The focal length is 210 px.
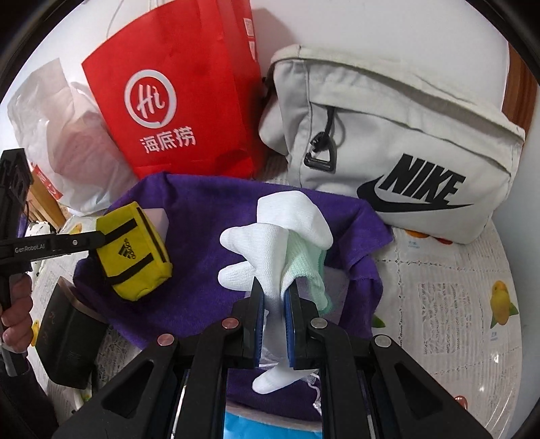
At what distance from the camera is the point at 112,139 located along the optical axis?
0.871ft

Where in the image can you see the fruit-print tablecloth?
(456, 321)

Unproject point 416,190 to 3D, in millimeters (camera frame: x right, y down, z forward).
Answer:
(138, -38, 166)

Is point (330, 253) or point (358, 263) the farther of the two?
point (330, 253)

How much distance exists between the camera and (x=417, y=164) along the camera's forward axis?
15.2 centimetres

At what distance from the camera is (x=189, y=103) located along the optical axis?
19.3 cm

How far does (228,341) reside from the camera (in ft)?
0.22

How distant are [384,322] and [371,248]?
72mm

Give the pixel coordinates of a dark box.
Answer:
(68, 338)

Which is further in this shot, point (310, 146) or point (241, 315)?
point (310, 146)

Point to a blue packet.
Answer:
(268, 429)

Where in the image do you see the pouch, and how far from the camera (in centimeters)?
(135, 250), 18.9 centimeters

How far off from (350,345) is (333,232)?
15.4cm

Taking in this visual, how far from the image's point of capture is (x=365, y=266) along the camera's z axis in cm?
16.1

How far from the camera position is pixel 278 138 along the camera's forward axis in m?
0.23

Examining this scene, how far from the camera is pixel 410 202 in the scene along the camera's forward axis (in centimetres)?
17.7

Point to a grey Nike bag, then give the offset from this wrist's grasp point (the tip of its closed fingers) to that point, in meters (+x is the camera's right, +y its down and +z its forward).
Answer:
(398,145), offset (0.110, -0.112, 0.022)

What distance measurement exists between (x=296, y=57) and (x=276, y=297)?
19.3 cm

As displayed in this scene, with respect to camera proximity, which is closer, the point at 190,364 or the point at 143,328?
the point at 190,364

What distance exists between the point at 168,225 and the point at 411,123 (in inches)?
11.85

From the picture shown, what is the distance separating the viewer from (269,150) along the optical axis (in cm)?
31.7

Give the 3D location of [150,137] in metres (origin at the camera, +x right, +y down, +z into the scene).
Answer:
(-0.173, -0.129, 0.233)
